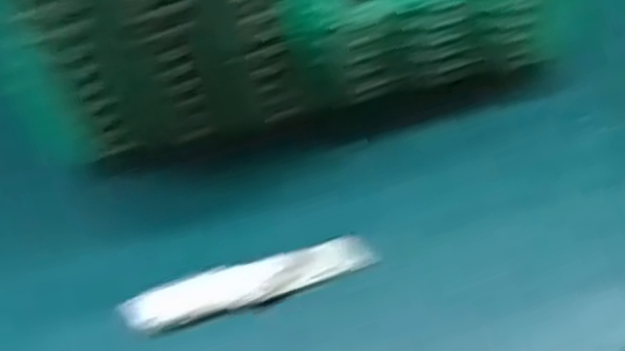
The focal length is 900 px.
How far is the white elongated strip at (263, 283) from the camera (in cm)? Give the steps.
Endpoints: (122, 317), (373, 250)
Physical size ≈ 11.7 cm
Size in the image = sqrt((373 - 122)^2 + (317 - 250)^2) = 260 px
Distance from the camera = focal length * physical size / size in the image = 900 * 11.7 / 260 = 40.5 cm
